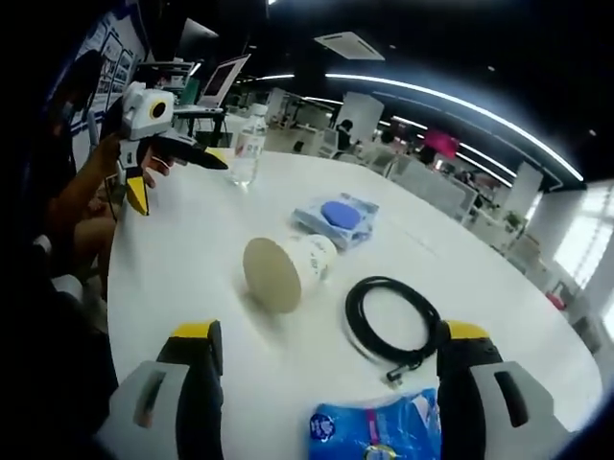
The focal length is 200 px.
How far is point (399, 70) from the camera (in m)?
2.777
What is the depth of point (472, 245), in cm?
64.2
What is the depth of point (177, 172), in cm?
36.1
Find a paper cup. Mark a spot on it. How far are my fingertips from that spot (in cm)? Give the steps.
Where the fingertips would meet: at (346, 316), depth ≈ 12.8 cm
Paper cup: at (282, 272), depth ≈ 16.7 cm
Ahead = object depth − fingertip depth = 16.7 − 12.8 = 3.9 cm
Right of the fingertips ≈ -5.0 cm
Down from the fingertips ≈ -2.2 cm
Straight-line distance = √(ahead² + right² + down²) = √(3.9² + (-5.0)² + (-2.2)²) = 6.7 cm
